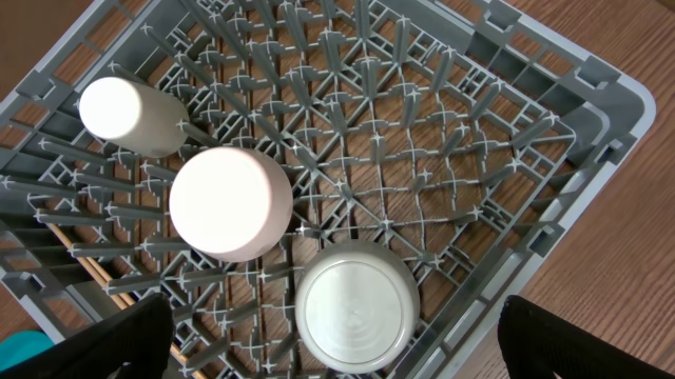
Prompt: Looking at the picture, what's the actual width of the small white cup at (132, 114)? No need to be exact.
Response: 6 centimetres

